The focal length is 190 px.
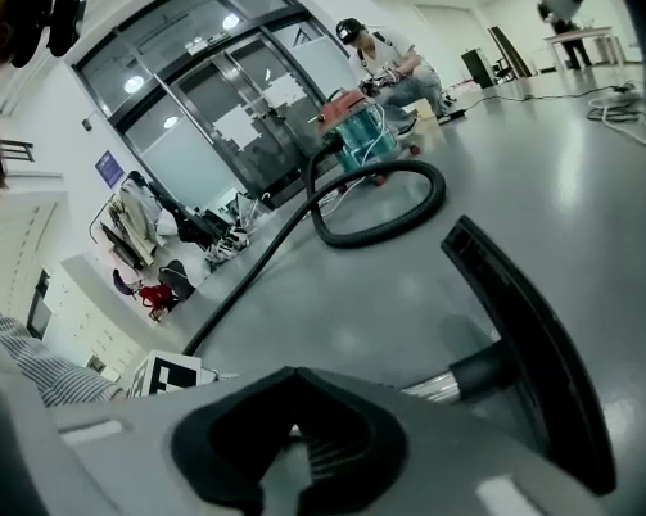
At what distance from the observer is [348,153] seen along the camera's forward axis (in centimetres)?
88.7

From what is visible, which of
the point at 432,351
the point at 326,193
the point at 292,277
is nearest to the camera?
the point at 432,351

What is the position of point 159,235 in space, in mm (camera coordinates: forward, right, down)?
(1657, -1735, -276)

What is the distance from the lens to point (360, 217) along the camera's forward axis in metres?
0.671

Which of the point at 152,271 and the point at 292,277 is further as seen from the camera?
the point at 152,271

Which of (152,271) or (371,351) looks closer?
(371,351)

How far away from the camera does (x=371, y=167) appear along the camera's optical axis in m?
0.640

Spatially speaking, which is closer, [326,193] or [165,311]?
[326,193]

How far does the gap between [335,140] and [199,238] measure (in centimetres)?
184.3

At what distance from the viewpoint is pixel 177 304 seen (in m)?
1.814

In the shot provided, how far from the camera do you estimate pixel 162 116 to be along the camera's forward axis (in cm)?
182.3

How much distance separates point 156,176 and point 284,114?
6.531 feet

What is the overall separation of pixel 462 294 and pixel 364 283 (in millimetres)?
185

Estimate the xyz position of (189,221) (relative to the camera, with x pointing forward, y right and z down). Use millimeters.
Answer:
(1845, -1468, -435)

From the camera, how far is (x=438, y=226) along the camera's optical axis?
39.4 centimetres

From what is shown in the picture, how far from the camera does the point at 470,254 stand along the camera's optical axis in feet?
0.556

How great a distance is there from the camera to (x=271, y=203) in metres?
2.561

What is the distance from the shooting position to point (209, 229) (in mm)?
1994

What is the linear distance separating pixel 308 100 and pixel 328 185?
2699 millimetres

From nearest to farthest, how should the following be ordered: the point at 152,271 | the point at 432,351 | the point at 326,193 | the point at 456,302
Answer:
1. the point at 432,351
2. the point at 456,302
3. the point at 326,193
4. the point at 152,271

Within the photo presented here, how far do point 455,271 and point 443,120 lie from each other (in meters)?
1.610

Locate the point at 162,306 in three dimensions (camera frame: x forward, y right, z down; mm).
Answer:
(1795, -1895, 553)

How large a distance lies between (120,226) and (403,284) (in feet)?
8.793
